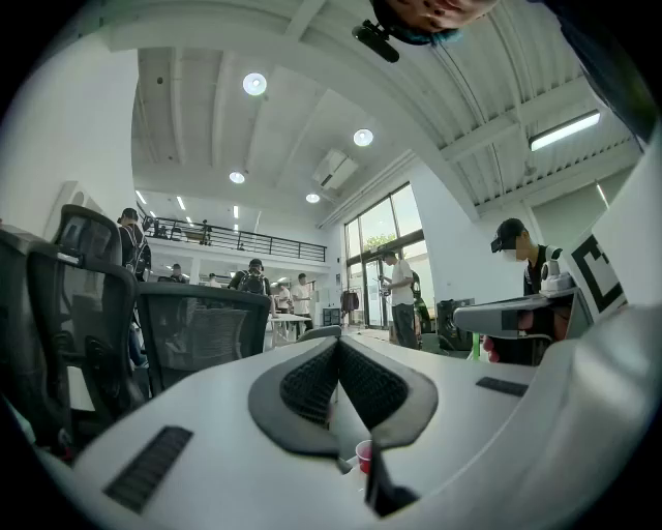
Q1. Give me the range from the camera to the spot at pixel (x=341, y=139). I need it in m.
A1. 3.1 metres

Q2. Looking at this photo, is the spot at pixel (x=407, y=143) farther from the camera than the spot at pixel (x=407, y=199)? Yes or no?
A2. no

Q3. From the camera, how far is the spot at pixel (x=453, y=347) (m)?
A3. 1.9 metres

